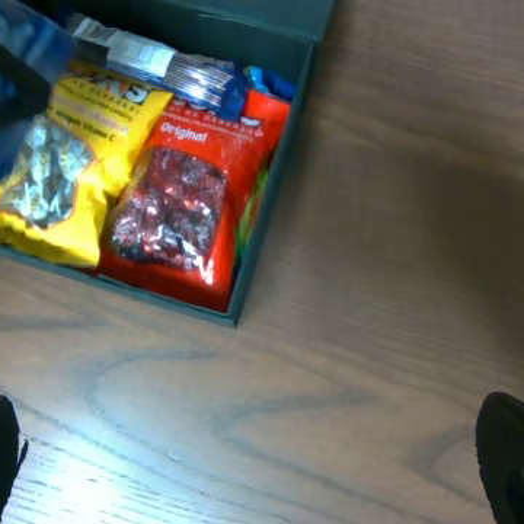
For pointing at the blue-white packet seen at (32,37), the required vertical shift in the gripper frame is up.
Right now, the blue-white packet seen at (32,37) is 20.1 cm from the gripper tips.
